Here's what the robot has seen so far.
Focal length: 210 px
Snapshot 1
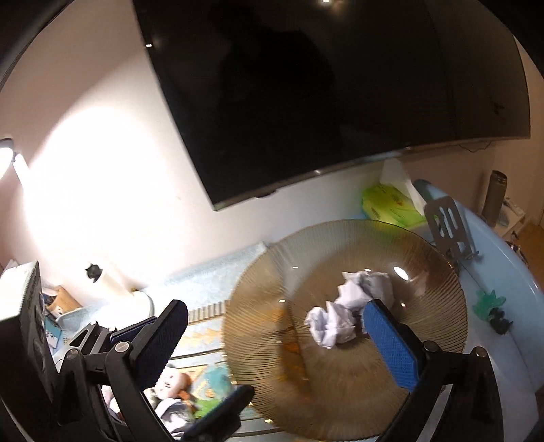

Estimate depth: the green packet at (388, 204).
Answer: 31.2 cm
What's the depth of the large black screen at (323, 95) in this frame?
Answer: 16.7 cm
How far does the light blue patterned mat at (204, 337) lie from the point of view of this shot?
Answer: 28.9 cm
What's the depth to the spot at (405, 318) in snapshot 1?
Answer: 21.0 cm
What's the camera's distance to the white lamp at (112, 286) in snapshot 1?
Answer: 31.8 cm
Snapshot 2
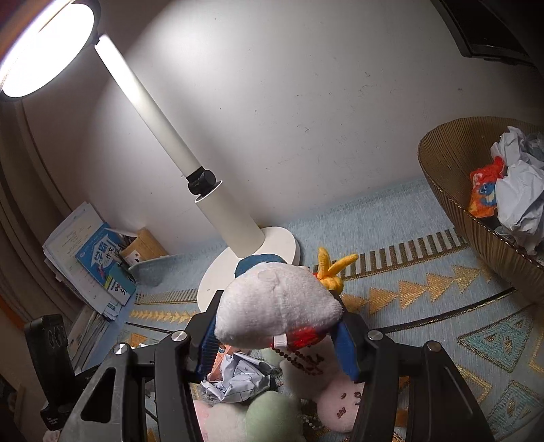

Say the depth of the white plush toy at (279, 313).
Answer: 8.8 cm
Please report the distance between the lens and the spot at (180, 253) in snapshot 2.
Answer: 44.8 cm
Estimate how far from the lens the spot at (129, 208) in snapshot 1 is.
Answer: 30.6 cm
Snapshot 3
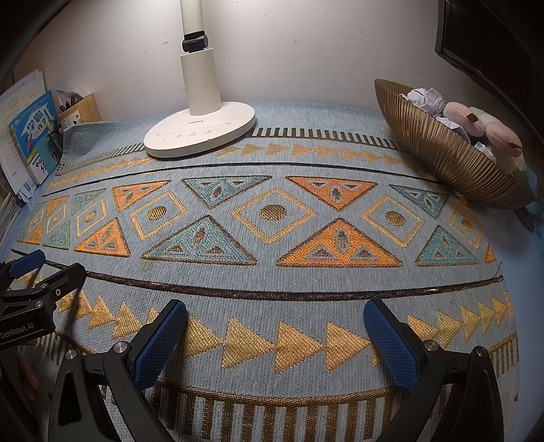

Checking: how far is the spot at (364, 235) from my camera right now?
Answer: 14.1 cm
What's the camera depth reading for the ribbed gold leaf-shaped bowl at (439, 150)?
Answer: 12.9 cm
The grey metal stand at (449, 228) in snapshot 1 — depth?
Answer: 19.8 cm
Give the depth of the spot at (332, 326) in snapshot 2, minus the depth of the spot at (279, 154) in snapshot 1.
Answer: -11.0 cm
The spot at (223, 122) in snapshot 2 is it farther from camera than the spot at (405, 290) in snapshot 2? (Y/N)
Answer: Y
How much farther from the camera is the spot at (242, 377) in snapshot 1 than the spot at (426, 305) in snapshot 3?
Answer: 7.3 cm
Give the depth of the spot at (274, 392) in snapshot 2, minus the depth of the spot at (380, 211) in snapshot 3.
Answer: -3.9 cm
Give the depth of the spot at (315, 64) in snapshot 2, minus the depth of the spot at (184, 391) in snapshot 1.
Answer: -4.4 cm
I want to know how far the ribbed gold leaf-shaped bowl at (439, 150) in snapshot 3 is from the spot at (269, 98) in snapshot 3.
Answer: 27.0 cm
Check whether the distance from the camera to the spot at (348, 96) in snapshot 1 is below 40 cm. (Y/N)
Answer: Y
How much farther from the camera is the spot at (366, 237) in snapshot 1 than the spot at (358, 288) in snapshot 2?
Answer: 10.1 cm
